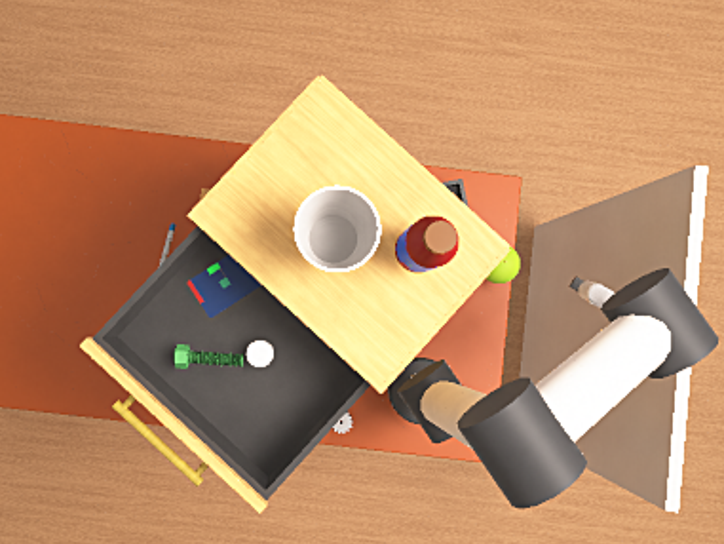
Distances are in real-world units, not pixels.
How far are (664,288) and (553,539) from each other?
4.352ft

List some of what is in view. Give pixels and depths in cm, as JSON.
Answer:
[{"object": "card", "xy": [223, 286], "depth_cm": 91.8}, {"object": "cup", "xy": [337, 229], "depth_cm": 83.2}, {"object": "bottle", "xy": [426, 244], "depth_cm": 70.6}, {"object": "bolt", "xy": [204, 358], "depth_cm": 89.5}]

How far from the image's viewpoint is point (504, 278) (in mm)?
1315

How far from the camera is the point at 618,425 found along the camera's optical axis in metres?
1.378

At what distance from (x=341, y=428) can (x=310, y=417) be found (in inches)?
15.82

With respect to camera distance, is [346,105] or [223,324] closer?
[346,105]

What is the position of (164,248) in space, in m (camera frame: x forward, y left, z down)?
(1.316, 0.351, -0.043)

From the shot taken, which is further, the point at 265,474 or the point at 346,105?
the point at 265,474

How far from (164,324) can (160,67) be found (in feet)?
4.113

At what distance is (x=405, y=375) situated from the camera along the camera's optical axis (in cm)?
131.0

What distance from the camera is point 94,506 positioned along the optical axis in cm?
188.9

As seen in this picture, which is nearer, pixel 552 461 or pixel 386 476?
pixel 552 461

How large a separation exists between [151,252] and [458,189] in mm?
561

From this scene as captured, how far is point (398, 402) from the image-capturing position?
1.306 m

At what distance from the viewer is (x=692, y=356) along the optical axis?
2.779 ft

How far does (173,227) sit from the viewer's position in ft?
4.323

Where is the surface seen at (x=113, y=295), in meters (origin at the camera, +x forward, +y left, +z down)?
(1.310, 0.442, 0.042)

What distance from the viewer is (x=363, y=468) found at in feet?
6.401
